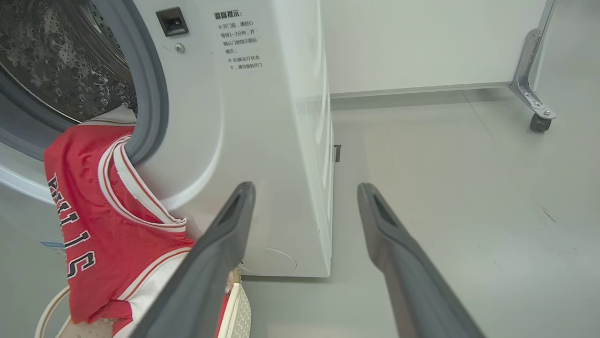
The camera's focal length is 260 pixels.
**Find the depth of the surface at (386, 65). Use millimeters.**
823 millimeters, roughly.

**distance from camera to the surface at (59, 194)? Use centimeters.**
Somewhere near 32 centimeters.

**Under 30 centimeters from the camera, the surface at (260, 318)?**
no

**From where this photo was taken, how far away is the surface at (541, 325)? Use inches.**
It's about 15 inches away.

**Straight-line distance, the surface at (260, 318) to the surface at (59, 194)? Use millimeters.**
Roughly 362 millimeters.

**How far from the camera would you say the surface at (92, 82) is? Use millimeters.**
Estimated at 536 millimeters.

